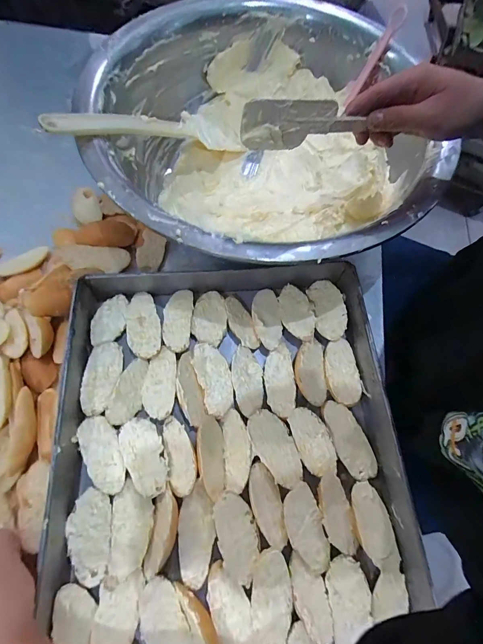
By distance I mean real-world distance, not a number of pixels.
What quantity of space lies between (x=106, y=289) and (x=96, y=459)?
0.689ft

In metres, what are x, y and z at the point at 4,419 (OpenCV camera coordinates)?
(-0.254, 0.103, 0.347)

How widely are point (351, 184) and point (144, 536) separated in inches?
20.07

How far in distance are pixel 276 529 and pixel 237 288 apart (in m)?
0.299

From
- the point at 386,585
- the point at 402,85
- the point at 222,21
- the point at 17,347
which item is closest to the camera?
the point at 402,85

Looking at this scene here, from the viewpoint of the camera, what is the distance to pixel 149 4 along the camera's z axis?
74.9 centimetres

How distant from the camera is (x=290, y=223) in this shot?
430 millimetres

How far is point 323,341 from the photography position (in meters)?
0.445

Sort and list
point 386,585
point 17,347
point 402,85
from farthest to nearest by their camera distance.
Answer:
point 17,347 > point 386,585 > point 402,85

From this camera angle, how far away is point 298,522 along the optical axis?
35.6 centimetres

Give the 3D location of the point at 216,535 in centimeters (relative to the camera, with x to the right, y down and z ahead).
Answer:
(-2.7, 22.6, 35.1)

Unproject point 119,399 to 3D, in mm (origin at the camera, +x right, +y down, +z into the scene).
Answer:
(-146, 92, 387)

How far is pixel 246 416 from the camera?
0.390 metres

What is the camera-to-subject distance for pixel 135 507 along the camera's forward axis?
35.9cm

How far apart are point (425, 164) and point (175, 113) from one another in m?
0.418

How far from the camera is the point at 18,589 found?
0.259m

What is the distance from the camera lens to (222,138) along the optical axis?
1.738ft

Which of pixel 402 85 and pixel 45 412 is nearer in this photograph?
pixel 402 85

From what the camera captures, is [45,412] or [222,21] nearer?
[45,412]

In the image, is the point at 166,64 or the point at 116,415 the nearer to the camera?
the point at 116,415

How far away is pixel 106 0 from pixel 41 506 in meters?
1.958

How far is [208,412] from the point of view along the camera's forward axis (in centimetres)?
39.2

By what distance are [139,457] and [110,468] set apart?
0.110 ft
